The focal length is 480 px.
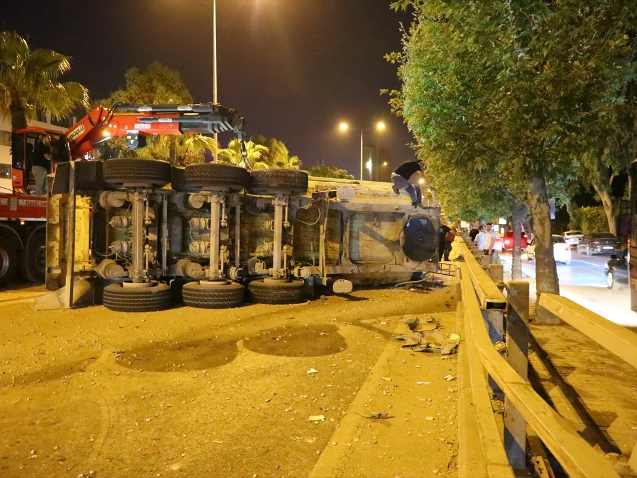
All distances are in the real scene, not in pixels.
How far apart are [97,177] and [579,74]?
26.0 ft

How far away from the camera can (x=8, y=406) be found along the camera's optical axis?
456cm

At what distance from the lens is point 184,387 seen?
16.6ft

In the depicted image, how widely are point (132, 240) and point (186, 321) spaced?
1.96 metres

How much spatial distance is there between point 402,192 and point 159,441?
9209 millimetres

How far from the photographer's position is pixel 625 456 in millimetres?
3532

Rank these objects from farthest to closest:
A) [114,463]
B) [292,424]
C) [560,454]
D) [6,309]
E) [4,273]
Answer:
[4,273]
[6,309]
[292,424]
[114,463]
[560,454]

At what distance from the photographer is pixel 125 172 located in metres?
8.27

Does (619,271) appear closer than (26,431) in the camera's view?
No

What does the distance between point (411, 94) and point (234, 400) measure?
235 inches

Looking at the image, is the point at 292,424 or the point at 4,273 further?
the point at 4,273

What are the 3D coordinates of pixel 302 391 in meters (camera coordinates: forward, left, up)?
(4.99, 0.16, -1.57)

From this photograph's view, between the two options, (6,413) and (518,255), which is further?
(518,255)

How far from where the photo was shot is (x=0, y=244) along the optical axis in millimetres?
11405

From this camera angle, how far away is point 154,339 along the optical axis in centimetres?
690

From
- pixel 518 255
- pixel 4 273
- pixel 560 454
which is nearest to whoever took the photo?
pixel 560 454

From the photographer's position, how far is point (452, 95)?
7426mm

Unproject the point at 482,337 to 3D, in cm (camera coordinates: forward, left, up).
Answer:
(271, -92, -55)

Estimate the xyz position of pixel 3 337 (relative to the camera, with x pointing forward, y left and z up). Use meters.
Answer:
(6.89, 4.54, -1.41)

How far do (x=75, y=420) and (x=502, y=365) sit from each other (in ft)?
12.4

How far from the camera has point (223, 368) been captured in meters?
5.67

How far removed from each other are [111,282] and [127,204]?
62.8 inches

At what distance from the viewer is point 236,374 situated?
5469mm
